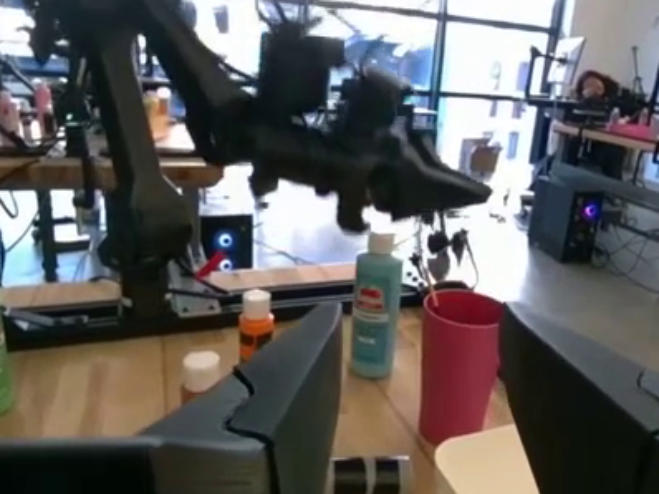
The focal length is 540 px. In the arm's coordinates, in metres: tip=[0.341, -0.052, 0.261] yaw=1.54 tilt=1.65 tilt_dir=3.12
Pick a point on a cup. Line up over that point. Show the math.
Cup: at (444, 348)
Where the gripper would land: below the image
Error right in the image ≈ 0.047 m
Error up in the image ≈ 0.314 m
Image right, in the arm's axes = (cos(yaw), sin(yaw)) = (cos(1.54), sin(1.54)) = (0.031, 1.000)
Image up, in the arm's axes = (-sin(yaw), cos(yaw)) = (-1.000, 0.031)
Move = error right × image right + error up × image up = 0.047 × (0.031, 1.000) + 0.314 × (-1.000, 0.031) = (-0.313, 0.057) m
New position = tip + move = (0.341, -0.052) + (-0.313, 0.057) = (0.028, 0.005) m
Length of the move = √((-0.313)² + 0.057²) = 0.318 m
Lined up to begin with (within 0.02 m)? 0.318 ≥ 0.02, so no
